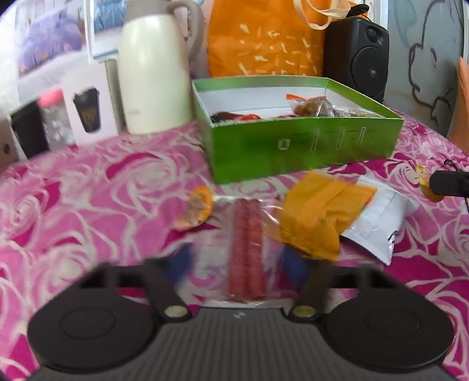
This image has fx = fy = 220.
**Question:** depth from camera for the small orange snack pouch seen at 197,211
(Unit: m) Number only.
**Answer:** 0.172

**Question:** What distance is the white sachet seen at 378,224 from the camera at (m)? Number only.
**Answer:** 0.149

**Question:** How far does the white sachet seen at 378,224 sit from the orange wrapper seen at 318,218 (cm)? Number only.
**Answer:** 5.6

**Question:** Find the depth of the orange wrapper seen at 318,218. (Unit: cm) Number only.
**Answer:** 14.8

